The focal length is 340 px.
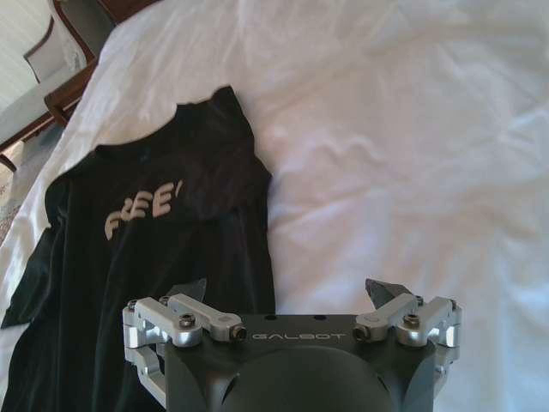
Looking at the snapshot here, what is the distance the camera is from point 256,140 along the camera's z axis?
18.44 inches

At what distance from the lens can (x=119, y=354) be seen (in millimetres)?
336

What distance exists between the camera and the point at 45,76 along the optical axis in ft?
10.82

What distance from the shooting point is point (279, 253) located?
1.113 ft

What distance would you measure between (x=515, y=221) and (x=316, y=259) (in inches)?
6.40

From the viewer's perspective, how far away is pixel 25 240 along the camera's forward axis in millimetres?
663

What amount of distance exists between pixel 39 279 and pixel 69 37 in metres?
2.75

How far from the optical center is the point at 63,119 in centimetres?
170.8

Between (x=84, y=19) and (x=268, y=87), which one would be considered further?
(x=84, y=19)

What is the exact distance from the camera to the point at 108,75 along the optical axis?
42.78 inches

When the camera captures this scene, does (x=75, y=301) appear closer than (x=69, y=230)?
Yes

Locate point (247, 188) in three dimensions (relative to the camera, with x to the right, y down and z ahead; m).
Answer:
(-0.027, -0.023, 0.392)

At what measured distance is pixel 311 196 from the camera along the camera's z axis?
360mm

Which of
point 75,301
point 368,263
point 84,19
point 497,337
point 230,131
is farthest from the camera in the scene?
point 84,19

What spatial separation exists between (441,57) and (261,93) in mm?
264

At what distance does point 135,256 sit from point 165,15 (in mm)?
999

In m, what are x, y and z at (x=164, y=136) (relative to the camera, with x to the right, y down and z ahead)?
(-0.193, -0.131, 0.612)

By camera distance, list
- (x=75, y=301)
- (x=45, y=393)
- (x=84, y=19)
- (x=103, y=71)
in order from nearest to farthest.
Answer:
(x=45, y=393)
(x=75, y=301)
(x=103, y=71)
(x=84, y=19)

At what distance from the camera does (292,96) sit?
488 mm

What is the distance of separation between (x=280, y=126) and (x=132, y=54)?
81.2cm

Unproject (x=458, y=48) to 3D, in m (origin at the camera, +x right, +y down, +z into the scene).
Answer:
(0.210, -0.178, 0.371)

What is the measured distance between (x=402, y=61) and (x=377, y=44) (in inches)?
2.64

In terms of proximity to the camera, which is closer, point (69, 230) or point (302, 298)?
point (302, 298)
